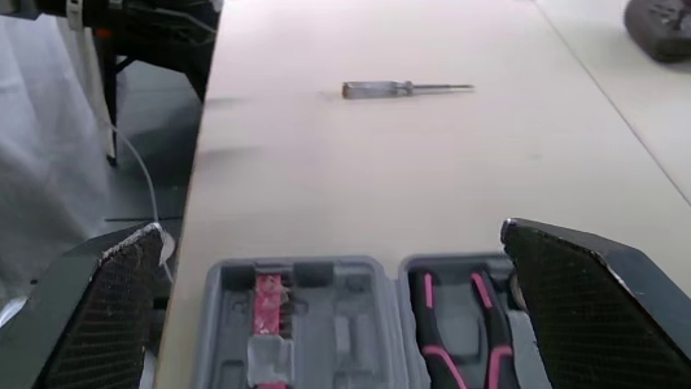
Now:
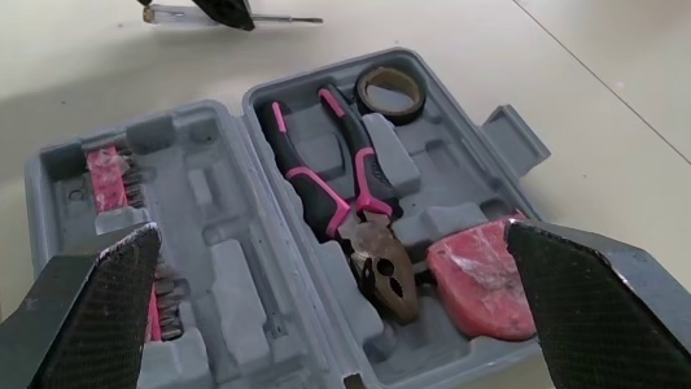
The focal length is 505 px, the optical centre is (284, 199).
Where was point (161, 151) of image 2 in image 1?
[317, 288]
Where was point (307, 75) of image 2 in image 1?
[464, 257]
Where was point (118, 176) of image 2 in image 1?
[277, 305]
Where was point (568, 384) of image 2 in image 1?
on the gripper
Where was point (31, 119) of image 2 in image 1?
[221, 228]
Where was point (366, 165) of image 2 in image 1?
[500, 364]
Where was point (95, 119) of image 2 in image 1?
[270, 242]
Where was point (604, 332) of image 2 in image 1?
on the gripper
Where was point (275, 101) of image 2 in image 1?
[428, 272]
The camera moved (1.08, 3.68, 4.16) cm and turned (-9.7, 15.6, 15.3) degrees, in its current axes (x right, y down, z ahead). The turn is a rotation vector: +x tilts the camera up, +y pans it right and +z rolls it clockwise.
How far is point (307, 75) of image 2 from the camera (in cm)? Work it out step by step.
In image 1: (464, 257)
Lens distortion: small
With the camera's turn undone = (464, 257) rotated by (9.7, -15.6, -15.3) degrees = (318, 142)
Disparity in y = 142 - 75 = 67 px
Pixels from centre = 142 - 199 = -57 px
Depth = (focal length * move down - pixels from centre * move ahead) / disparity = (505 * 3.68 - (-57) * 4.16) / 67 = (1858.4 - (-237.12)) / 67 = 2095.52 / 67 = 31.3 cm
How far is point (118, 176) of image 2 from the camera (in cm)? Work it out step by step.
In image 1: (277, 305)
Lens distortion: small
With the camera's turn undone = (277, 305) rotated by (9.7, -15.6, -15.3) degrees = (156, 237)
Disparity in y = 237 - 176 = 61 px
Pixels from centre = 237 - 199 = 38 px
Depth = (focal length * move down - pixels from centre * move ahead) / disparity = (505 * 3.68 - 38 * 4.16) / 61 = (1858.4 - 158.08) / 61 = 1700.32 / 61 = 27.9 cm
